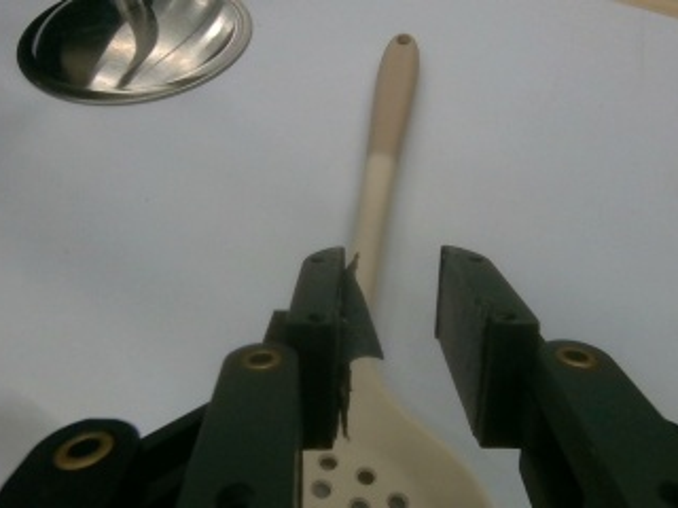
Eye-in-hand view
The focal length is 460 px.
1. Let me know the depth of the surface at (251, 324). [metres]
Approximately 0.194 m
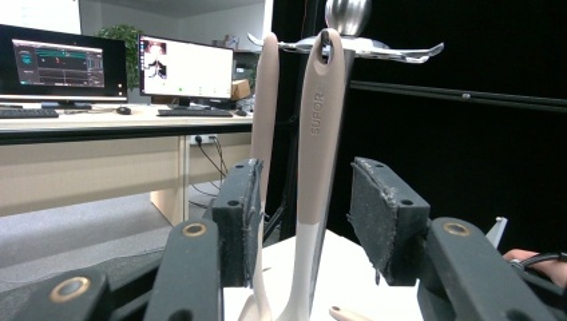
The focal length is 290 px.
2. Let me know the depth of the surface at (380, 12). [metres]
Approximately 1.273 m
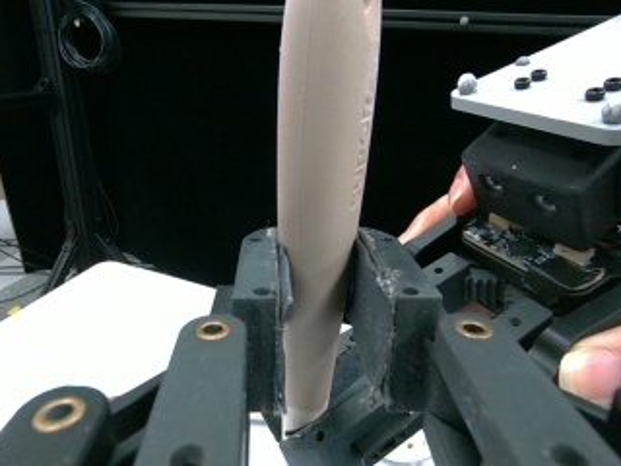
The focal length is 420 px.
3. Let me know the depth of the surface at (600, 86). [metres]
Approximately 0.119 m
